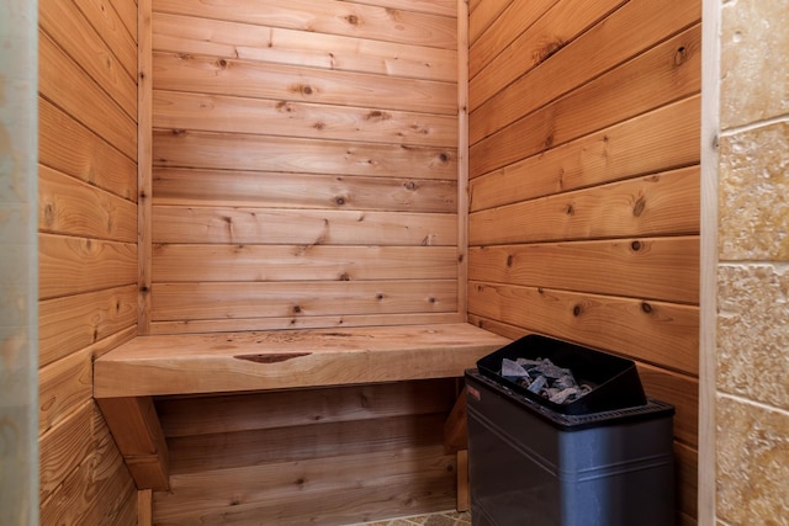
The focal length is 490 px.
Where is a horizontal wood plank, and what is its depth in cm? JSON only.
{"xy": [290, 357], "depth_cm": 135.3}
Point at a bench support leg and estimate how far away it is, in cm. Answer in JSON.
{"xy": [138, 439], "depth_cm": 142.0}
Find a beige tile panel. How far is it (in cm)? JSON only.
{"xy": [753, 333], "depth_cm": 71.9}
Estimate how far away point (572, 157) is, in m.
1.28
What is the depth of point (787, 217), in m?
0.68
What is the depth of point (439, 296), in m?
1.87
